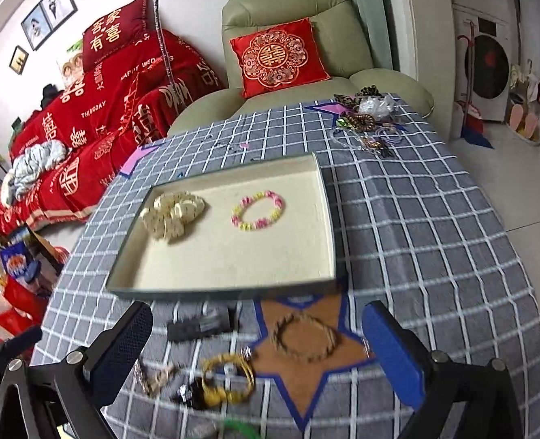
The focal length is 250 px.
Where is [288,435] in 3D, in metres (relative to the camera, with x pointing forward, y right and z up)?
(0.155, 0.020, -0.185)

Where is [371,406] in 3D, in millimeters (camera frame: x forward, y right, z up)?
(156, 91, -158)

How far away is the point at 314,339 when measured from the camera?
215 millimetres

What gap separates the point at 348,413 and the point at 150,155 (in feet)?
2.276

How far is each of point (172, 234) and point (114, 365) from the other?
294mm

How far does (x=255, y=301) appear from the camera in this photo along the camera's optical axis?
10.11 inches

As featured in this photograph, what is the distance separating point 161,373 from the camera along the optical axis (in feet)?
0.710

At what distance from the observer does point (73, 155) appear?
147.2cm

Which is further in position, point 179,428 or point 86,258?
point 86,258

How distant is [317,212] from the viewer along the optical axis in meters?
0.321

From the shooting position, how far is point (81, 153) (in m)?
1.302

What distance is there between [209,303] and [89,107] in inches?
80.34

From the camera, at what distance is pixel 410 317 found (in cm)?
20.2

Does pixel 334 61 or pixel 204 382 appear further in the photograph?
pixel 334 61

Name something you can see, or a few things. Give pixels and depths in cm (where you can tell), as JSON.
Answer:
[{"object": "pink-yellow bead bracelet", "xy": [259, 211]}, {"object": "yellow bangle", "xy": [229, 378]}, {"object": "beige clip", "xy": [156, 378], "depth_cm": 21.1}, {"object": "red cushion", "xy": [279, 58], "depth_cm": 96.9}, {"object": "tan braided bracelet", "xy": [308, 337]}, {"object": "shallow cream tray", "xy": [328, 216], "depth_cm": 28.0}]

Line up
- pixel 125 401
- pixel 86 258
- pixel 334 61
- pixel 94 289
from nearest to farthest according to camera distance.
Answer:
pixel 125 401 < pixel 94 289 < pixel 86 258 < pixel 334 61

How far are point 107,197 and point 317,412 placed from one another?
1.996 feet

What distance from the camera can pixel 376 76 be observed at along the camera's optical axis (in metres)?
0.813
